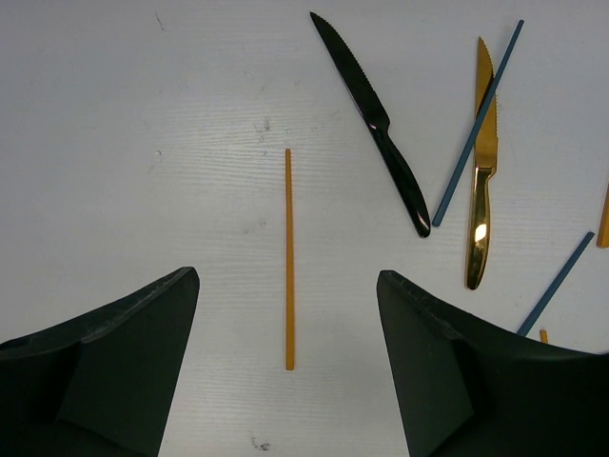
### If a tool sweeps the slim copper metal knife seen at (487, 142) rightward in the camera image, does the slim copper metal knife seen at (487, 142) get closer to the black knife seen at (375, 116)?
no

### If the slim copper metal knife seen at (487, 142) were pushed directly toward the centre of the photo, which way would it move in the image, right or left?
left

